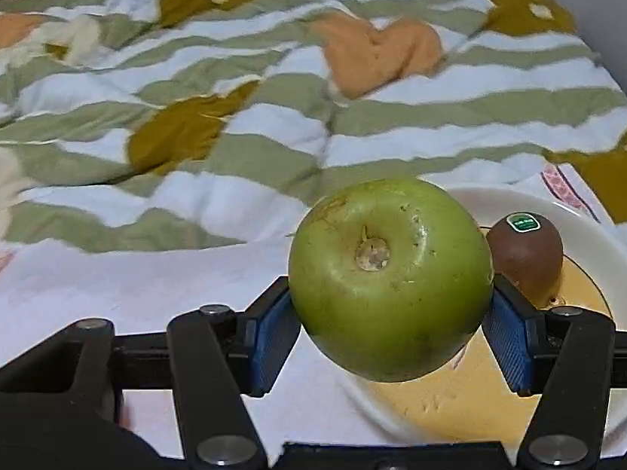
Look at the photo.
[INFO] estimated width of the green apple: 47 millimetres
[INFO] spatial distance the plate located at x=461, y=401 to the green apple located at x=390, y=266: 207 millimetres
[INFO] deeper of the green apple and the plate: the plate
